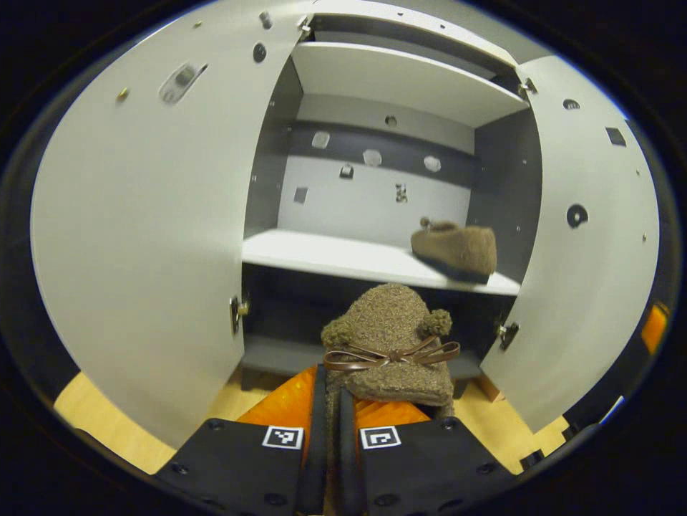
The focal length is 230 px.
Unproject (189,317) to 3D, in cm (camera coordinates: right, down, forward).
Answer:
(-14.9, 6.5, 17.8)

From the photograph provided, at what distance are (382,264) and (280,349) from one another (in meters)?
0.247

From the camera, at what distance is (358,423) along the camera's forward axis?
71 millimetres

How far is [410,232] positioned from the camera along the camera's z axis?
0.589m

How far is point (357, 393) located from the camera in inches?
3.64

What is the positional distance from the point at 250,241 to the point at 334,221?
26.4 cm

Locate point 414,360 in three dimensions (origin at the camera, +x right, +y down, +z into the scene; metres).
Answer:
(0.039, 0.063, 0.109)

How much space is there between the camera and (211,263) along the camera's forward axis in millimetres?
215

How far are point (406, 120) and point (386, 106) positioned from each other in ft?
0.222

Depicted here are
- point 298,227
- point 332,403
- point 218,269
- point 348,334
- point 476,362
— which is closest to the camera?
point 332,403

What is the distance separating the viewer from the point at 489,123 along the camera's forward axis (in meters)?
0.419

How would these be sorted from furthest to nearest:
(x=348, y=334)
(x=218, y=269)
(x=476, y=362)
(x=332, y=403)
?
1. (x=476, y=362)
2. (x=218, y=269)
3. (x=348, y=334)
4. (x=332, y=403)

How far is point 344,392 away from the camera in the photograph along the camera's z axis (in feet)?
0.309

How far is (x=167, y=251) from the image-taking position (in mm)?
138

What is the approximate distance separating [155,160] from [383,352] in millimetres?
196

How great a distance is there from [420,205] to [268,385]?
0.612 m

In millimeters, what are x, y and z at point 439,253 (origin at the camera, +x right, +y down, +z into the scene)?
(156, -9, 350)

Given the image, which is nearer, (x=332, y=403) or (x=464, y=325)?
(x=332, y=403)

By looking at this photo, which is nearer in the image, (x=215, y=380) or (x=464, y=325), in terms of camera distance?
(x=215, y=380)

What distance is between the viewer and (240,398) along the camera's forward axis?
34.3 cm

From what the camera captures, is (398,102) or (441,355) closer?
(441,355)

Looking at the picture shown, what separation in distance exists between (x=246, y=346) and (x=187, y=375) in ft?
0.636

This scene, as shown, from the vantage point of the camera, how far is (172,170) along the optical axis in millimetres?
120
